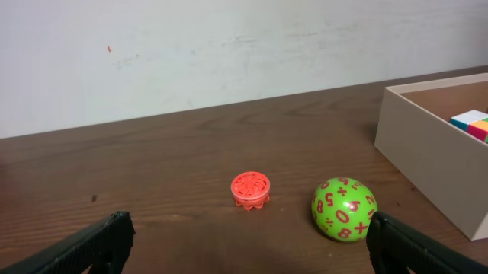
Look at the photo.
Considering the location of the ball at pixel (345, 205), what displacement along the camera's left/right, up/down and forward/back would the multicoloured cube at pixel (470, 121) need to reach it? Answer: 187 millimeters left, then 85 millimeters down, then 73 millimeters back
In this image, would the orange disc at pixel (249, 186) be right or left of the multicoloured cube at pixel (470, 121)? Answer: Left
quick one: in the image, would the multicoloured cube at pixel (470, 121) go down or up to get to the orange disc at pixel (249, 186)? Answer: Down
